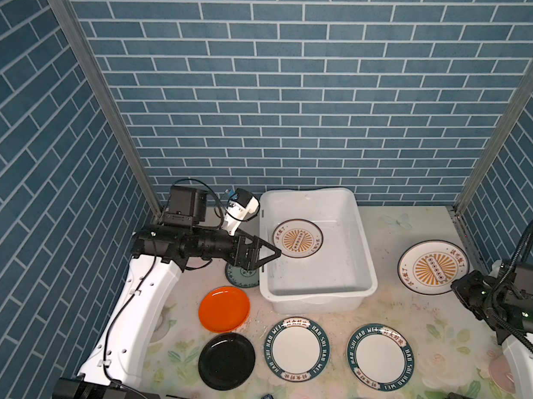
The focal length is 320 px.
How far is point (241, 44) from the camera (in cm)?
82.4
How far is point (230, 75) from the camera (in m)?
0.888
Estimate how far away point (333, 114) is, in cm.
97.3
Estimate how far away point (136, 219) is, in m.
1.128
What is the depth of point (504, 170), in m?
1.017
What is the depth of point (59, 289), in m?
0.753
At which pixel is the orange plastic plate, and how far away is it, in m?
(222, 309), 0.955 m
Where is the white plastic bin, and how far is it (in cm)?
(324, 266), 105.9 cm
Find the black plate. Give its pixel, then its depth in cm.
(226, 361), 84.8 cm
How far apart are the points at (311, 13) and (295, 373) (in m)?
0.908
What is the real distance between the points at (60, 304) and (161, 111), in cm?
60.2
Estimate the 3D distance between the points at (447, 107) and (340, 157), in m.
0.356
